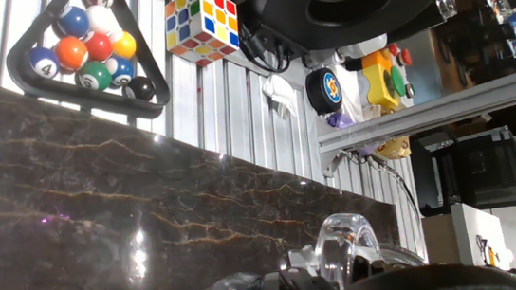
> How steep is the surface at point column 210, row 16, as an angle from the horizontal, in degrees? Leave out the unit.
3
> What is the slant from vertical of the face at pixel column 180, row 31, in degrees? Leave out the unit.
0
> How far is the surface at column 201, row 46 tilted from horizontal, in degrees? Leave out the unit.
90
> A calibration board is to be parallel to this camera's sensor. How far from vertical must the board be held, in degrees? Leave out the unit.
35
